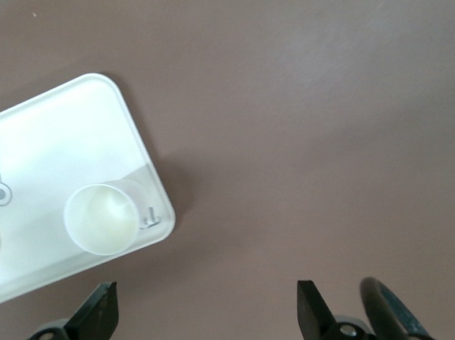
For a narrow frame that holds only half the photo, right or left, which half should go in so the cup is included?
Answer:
left
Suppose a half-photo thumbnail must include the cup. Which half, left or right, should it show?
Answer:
left
